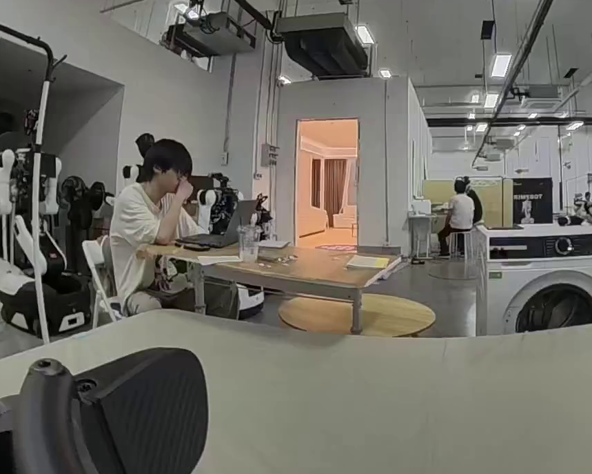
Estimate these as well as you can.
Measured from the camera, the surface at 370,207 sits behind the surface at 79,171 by 140 centimeters.
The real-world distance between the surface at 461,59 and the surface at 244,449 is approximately 915 centimeters.
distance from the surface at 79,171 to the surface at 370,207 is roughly 442 centimeters
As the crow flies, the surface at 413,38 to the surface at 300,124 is 380 centimeters.
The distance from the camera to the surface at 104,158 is 476 centimeters.
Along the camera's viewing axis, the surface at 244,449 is 60 centimeters out.
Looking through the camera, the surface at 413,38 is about 780 centimeters away.
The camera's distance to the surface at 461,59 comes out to 770 centimeters.
